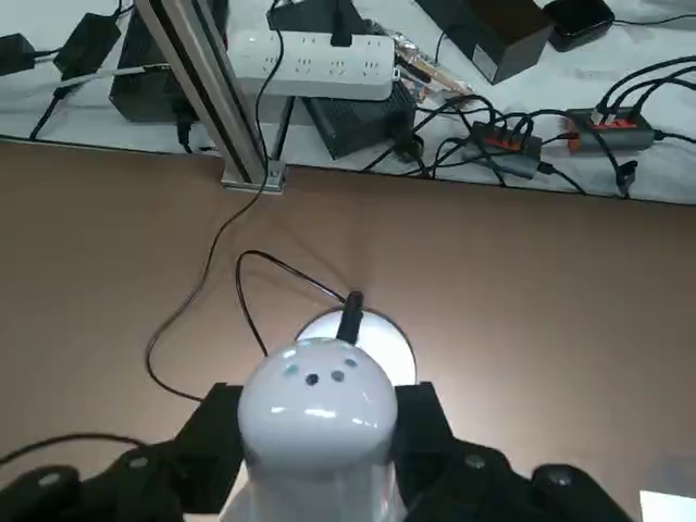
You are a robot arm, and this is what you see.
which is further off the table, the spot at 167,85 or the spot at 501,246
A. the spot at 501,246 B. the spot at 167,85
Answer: B
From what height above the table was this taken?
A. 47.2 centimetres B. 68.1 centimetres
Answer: A
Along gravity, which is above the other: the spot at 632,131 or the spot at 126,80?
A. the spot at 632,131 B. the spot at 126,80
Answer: B
